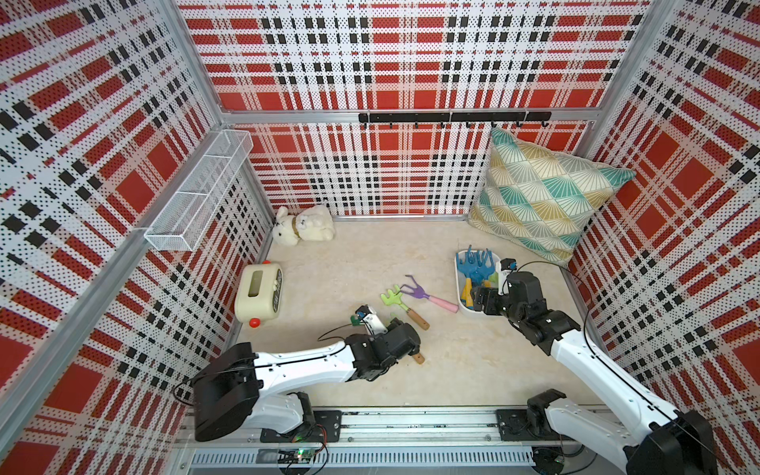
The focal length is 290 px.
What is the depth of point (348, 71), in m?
0.831
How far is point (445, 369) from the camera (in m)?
0.856
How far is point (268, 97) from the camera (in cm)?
88.2
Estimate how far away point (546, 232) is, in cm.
97.2
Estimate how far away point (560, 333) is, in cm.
54.9
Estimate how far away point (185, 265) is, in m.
0.777
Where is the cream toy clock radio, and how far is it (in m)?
(259, 291), 0.900 m
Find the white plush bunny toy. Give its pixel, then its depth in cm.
(316, 223), 106.7 cm
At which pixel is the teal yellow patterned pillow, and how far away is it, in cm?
(536, 200), 93.6 cm
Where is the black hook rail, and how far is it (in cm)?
(518, 116), 90.6 cm
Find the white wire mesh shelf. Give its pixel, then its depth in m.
(180, 225), 0.699 m
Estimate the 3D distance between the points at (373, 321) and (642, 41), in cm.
100.9
